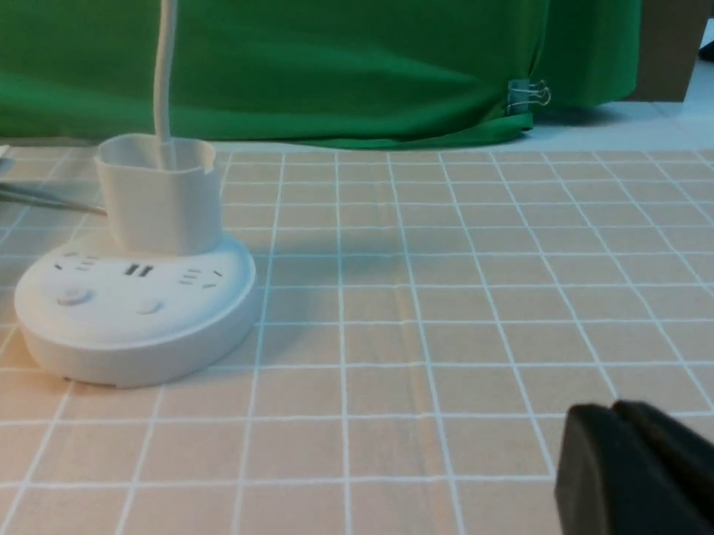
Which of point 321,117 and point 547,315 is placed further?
point 321,117

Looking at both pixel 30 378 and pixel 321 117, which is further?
pixel 321 117

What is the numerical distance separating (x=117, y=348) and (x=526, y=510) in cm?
21.2

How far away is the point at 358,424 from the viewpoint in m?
0.338

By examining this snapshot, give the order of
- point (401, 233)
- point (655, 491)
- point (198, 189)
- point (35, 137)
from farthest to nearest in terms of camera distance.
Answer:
point (35, 137), point (401, 233), point (198, 189), point (655, 491)

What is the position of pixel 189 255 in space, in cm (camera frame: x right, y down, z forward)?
(-10.1, -0.7, 40.7)

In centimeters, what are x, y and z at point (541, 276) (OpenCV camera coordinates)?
(12.4, 0.6, 45.5)

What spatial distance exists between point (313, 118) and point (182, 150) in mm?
251

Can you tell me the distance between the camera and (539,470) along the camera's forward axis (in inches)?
12.48

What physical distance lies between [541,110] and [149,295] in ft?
1.511

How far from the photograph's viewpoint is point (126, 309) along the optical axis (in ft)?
1.184

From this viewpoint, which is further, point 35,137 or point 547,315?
point 35,137

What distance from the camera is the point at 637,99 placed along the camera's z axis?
0.736 metres

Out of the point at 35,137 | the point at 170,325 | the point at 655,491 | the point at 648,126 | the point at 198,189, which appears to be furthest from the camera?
the point at 648,126

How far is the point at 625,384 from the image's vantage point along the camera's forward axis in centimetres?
36.9

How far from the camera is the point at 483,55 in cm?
62.3

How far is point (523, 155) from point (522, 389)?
31.6 centimetres

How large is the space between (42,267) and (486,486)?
0.899 ft

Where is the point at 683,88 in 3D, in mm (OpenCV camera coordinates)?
(346, -190, 724)

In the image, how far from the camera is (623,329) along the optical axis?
0.409 m

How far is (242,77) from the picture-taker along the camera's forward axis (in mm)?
612

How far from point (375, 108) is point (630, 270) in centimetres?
28.5

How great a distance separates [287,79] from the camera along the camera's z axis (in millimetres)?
616
